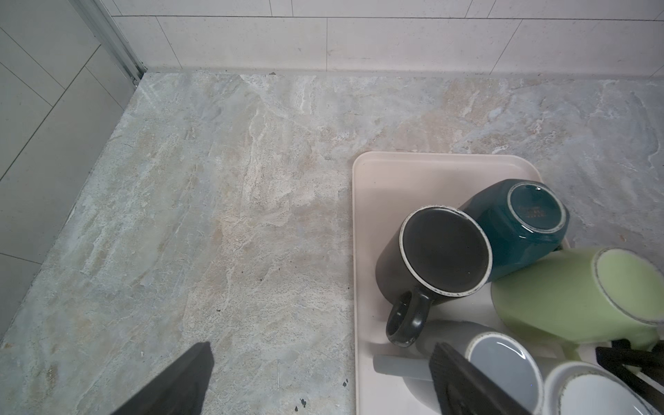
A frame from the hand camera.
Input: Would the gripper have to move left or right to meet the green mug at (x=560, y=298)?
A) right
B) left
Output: A) right
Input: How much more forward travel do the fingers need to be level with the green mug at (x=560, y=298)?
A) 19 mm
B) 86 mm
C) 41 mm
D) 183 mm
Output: B) 86 mm
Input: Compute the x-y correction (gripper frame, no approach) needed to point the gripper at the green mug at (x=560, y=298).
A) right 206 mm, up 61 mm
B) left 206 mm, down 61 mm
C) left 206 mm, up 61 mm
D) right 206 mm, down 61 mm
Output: D) right 206 mm, down 61 mm
